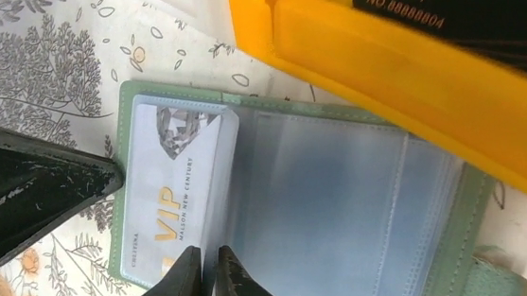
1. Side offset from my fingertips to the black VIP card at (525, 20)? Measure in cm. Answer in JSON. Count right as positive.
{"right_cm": 8.8}
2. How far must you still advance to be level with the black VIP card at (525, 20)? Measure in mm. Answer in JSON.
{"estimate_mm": 29}
